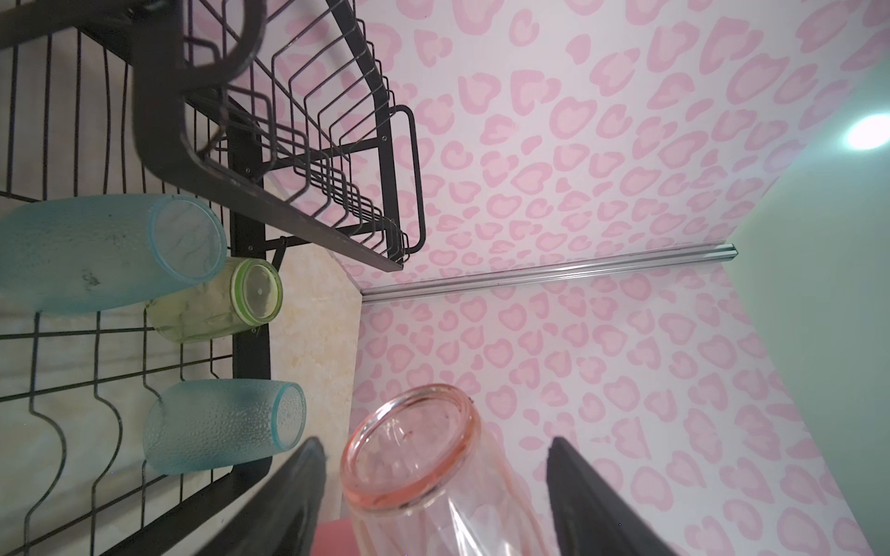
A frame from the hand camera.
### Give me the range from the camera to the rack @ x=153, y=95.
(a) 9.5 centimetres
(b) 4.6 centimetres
a

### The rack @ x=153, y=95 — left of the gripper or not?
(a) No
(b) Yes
b

